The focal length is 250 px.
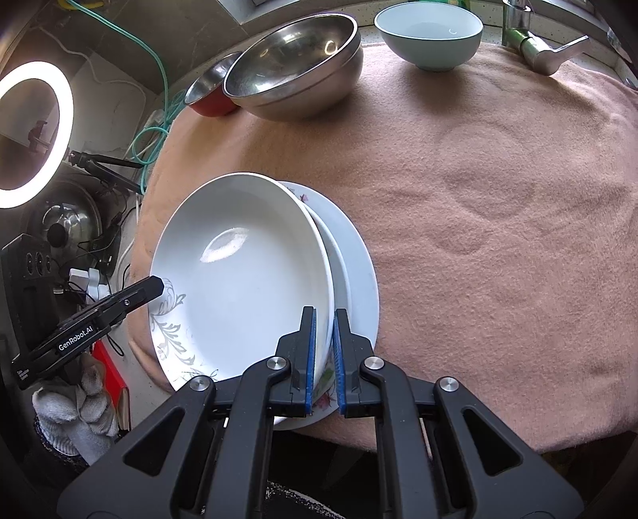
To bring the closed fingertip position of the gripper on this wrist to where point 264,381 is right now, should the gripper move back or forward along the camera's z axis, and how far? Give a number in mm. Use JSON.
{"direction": "back", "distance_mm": 62}

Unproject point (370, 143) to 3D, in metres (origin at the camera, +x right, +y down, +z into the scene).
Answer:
(0.042, -0.090, 0.187)

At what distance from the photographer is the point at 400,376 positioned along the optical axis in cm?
7.0

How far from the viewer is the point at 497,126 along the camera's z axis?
14.6 centimetres

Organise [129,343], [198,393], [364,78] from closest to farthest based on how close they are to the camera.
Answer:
1. [198,393]
2. [364,78]
3. [129,343]

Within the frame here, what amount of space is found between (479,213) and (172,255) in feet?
0.81

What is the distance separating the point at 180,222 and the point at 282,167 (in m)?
0.10

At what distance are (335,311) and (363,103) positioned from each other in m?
0.19

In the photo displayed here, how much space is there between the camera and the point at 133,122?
16.89 inches

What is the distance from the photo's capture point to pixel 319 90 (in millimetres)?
161

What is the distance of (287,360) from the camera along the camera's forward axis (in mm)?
79

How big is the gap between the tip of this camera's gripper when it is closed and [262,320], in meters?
0.05

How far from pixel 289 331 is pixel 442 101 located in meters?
0.22

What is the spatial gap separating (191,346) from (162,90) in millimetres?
674

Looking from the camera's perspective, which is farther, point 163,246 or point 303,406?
point 163,246

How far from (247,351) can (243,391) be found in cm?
10.0

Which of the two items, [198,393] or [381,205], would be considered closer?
[198,393]

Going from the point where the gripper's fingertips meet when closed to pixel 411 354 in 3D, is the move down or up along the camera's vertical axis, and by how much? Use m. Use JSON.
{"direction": "down", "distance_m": 0.032}

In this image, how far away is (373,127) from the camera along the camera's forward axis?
0.623 ft

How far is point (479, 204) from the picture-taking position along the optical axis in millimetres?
148

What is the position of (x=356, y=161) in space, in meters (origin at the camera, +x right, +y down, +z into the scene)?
(0.029, -0.073, 0.188)

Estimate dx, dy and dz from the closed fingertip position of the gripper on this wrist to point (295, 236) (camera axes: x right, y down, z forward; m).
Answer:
(-0.016, -0.046, 0.019)

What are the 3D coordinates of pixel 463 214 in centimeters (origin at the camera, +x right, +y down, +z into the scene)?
(10.1, -2.7, 15.2)

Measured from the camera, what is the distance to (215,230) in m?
0.18

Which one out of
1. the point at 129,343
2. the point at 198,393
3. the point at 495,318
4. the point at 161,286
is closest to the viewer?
the point at 198,393

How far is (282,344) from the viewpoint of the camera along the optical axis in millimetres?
90

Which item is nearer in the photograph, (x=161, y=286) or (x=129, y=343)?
(x=161, y=286)
